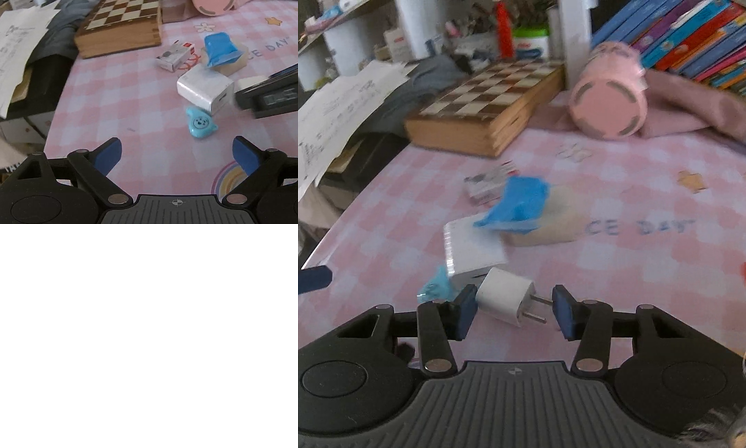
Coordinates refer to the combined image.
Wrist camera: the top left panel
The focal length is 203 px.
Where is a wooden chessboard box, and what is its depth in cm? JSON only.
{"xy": [123, 23], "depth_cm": 29.8}
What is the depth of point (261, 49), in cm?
29.4
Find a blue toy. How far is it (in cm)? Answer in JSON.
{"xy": [200, 122], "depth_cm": 20.6}
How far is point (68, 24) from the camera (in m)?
0.339
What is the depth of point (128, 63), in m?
0.305
